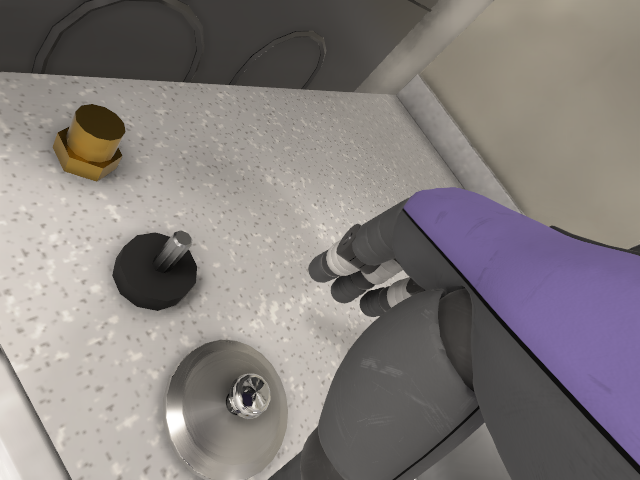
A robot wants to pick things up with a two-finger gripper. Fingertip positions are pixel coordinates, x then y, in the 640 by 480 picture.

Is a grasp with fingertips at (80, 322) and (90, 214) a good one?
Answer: No

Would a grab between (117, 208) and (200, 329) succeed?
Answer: Yes

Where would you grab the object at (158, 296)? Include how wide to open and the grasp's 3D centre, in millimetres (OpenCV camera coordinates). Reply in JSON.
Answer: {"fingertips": [[106, 230], [207, 302]], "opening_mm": 62, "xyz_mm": [-83, 15, 211]}

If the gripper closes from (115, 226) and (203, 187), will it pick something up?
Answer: No

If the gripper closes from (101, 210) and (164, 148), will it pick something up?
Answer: No

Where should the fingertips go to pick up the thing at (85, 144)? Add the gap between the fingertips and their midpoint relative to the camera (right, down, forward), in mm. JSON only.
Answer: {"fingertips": [[30, 128], [136, 172]], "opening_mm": 53, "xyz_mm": [-127, -48, 222]}

